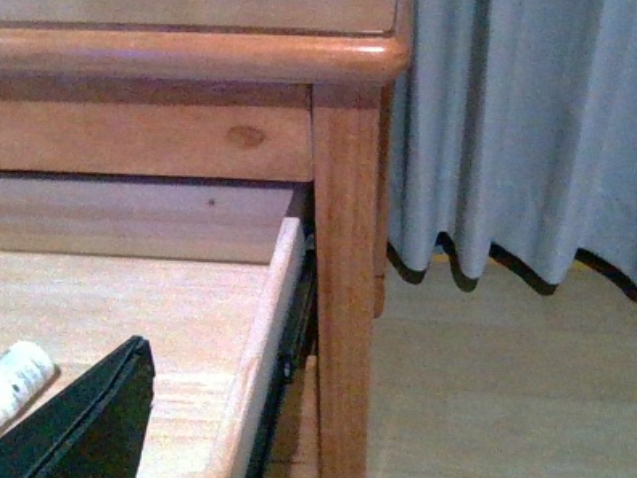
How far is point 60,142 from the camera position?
0.40 m

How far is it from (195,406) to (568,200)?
0.64 meters

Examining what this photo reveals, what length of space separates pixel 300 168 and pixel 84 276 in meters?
0.21

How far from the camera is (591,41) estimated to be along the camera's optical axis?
74.3 centimetres

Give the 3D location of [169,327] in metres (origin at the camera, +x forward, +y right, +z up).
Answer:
(0.450, -0.102, -0.061)

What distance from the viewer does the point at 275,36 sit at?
344mm

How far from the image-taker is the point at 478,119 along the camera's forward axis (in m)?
0.83

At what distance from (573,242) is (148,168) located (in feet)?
2.25

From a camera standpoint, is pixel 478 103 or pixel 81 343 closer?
pixel 81 343

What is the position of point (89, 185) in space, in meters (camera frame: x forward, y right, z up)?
(0.472, -0.165, 0.039)

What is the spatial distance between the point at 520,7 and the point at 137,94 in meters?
0.54

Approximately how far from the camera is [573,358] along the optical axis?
83.9 centimetres

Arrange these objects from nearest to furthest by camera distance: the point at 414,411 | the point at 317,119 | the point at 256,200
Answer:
1. the point at 317,119
2. the point at 256,200
3. the point at 414,411

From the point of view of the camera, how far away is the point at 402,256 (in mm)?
978

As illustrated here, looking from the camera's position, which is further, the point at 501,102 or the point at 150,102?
the point at 501,102

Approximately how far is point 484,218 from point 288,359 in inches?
23.85

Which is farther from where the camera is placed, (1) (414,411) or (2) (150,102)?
(1) (414,411)

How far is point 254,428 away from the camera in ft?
0.99

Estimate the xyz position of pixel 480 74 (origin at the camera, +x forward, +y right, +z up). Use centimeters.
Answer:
(80.6, 20.8, 21.1)

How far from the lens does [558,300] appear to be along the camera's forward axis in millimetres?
932

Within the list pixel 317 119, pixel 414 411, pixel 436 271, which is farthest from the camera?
pixel 436 271

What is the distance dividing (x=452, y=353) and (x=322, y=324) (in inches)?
17.74

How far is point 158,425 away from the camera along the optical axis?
0.38 metres
